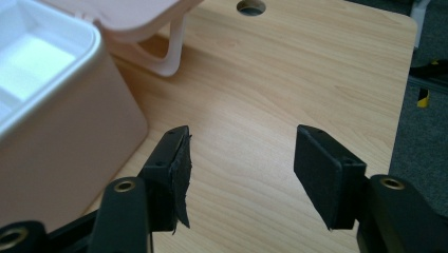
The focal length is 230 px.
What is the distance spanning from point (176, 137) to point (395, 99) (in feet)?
1.008

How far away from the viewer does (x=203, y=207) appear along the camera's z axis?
0.758ft

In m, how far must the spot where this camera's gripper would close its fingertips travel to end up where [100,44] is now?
0.130

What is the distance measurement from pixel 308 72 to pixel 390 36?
5.97 inches

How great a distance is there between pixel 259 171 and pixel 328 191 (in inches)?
6.87

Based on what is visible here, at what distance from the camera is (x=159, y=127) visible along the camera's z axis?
279mm

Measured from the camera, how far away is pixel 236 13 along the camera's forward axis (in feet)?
1.260

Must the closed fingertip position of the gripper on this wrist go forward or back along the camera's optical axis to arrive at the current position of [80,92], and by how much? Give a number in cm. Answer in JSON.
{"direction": "forward", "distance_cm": 4.9}

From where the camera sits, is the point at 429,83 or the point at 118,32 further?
the point at 429,83

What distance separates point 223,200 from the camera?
23.3cm

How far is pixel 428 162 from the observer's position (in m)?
0.944

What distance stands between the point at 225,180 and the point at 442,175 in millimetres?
1110

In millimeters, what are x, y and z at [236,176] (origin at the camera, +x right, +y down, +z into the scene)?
(13, 54, 245)

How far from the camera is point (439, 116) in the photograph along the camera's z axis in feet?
3.420

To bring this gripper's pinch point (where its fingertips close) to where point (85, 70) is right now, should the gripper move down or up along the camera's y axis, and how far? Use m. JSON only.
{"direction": "up", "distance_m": 0.045}

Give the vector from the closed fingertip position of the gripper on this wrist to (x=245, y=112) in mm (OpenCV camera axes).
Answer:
(18, -24, 173)

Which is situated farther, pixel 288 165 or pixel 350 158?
pixel 288 165

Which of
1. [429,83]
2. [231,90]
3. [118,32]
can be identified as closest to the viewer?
[118,32]

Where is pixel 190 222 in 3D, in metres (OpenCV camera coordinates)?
(-0.032, 0.095, 0.224)

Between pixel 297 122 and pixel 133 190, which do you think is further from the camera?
pixel 297 122

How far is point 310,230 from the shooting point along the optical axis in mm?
216

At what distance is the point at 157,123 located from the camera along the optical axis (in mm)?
282

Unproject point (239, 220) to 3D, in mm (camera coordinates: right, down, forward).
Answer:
(15, 92, 223)

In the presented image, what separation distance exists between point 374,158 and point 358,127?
4.0 cm

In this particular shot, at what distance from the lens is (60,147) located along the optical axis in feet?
0.552

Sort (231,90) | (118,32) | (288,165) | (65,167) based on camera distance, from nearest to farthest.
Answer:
1. (65,167)
2. (118,32)
3. (288,165)
4. (231,90)

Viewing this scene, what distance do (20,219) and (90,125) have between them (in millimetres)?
82
